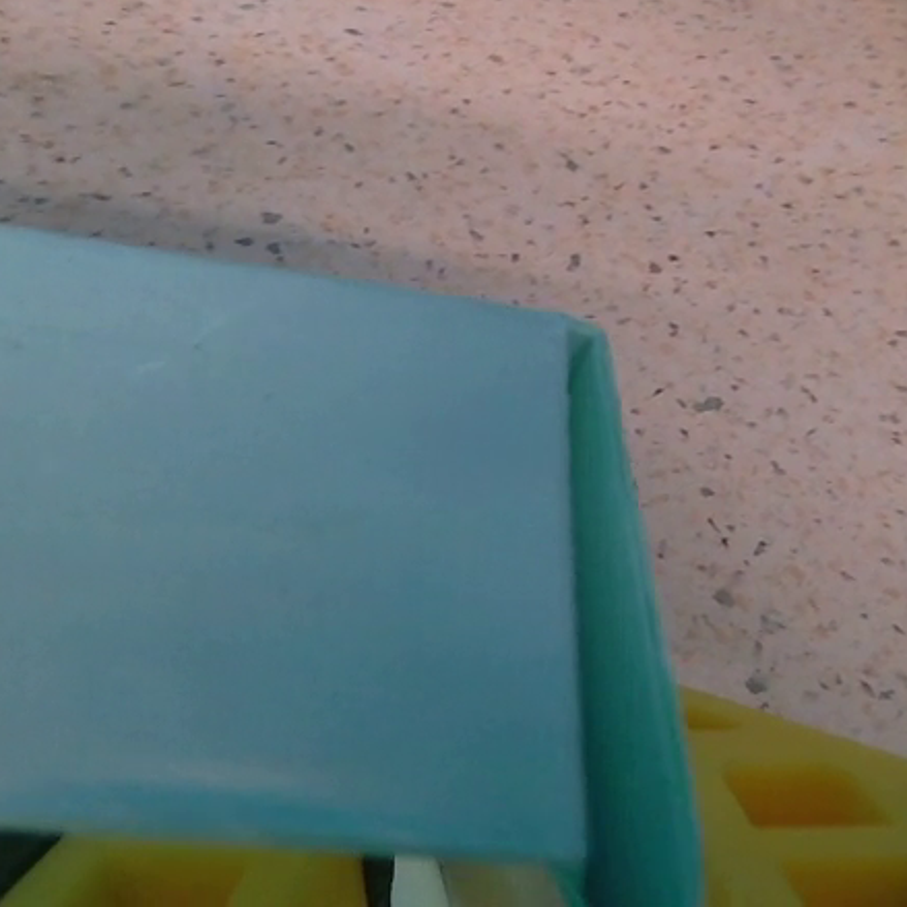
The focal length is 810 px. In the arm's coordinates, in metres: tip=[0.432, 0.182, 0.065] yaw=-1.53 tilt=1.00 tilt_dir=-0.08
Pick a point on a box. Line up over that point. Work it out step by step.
Box: at (182, 538)
Spot straight below the gripper: (504, 719)
Gap right in the picture ≈ -0.032 m
Gap up in the picture ≈ 0.007 m
Picture right, in the arm's axes = (cos(yaw), sin(yaw)) = (cos(-1.53), sin(-1.53)) = (0.041, -0.999)
Picture up, in the arm's axes = (-sin(yaw), cos(yaw)) = (0.999, 0.041)
Move = gap right × picture right + gap up × picture up = -0.032 × (0.041, -0.999) + 0.007 × (0.999, 0.041) = (0.006, 0.032) m
Goal = tip + move = (0.432, 0.182) + (0.006, 0.032) = (0.438, 0.214) m
Distance to move = √(0.006² + 0.032²) = 0.033 m
Lined up to begin with (within 0.02 m)? 0.033 ≥ 0.02, so no
